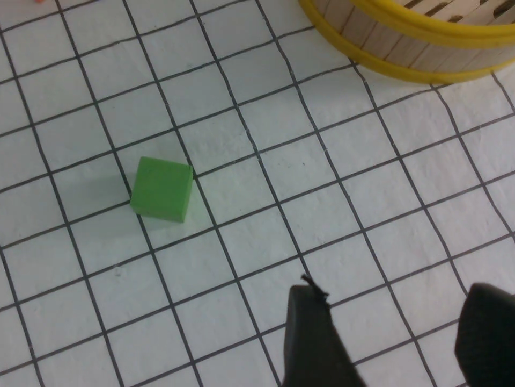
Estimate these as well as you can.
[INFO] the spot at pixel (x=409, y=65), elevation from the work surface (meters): 0.019
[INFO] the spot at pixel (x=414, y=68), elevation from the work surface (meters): 0.017
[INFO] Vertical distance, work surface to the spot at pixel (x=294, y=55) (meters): 0.000
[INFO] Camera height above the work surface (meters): 0.335
